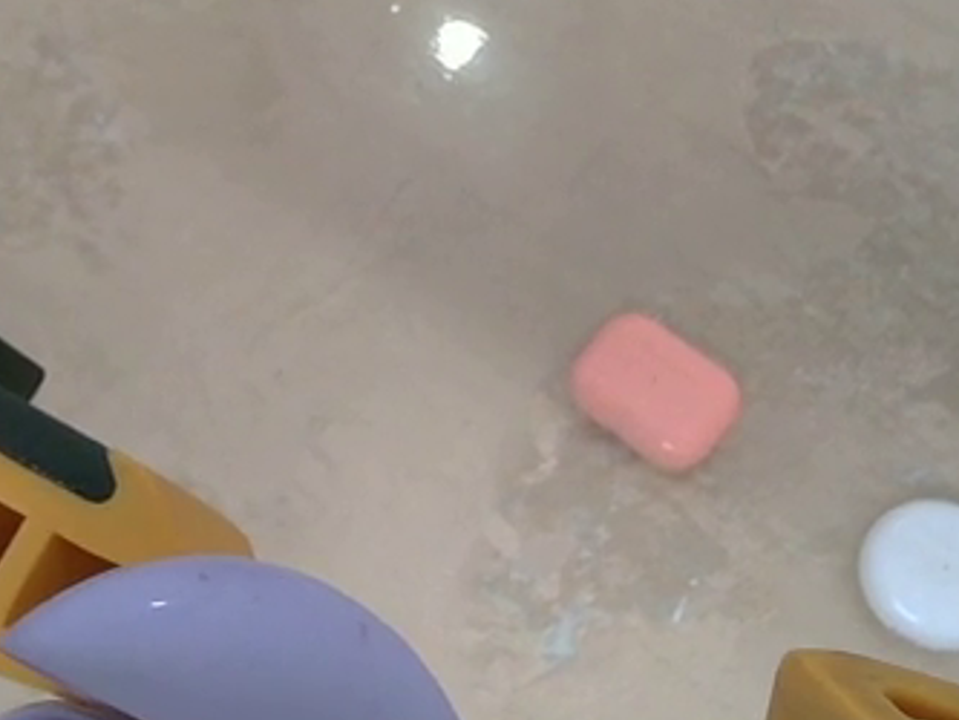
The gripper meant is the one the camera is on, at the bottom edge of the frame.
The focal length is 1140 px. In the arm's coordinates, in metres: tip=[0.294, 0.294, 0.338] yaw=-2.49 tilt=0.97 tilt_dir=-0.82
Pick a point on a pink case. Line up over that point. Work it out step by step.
Pink case: pixel (646, 387)
Spot straight below the gripper: (375, 704)
Offset right in the picture ≈ 0.055 m
Offset up in the picture ≈ 0.157 m
Picture right, in the arm's axes = (cos(yaw), sin(yaw)) = (cos(-2.49), sin(-2.49)) = (-0.795, -0.606)
Picture up, in the arm's axes = (-sin(yaw), cos(yaw)) = (0.606, -0.795)
Move = offset right * picture right + offset up * picture up = 0.055 * (-0.795, -0.606) + 0.157 * (0.606, -0.795) = (0.051, -0.158) m
Target = tip + move = (0.294, 0.294) + (0.051, -0.158) = (0.345, 0.136) m
Length of the move = sqrt(0.051^2 + (-0.158)^2) = 0.166 m
Lined up already (within 0.02 m)? 0.166 >= 0.02, so no
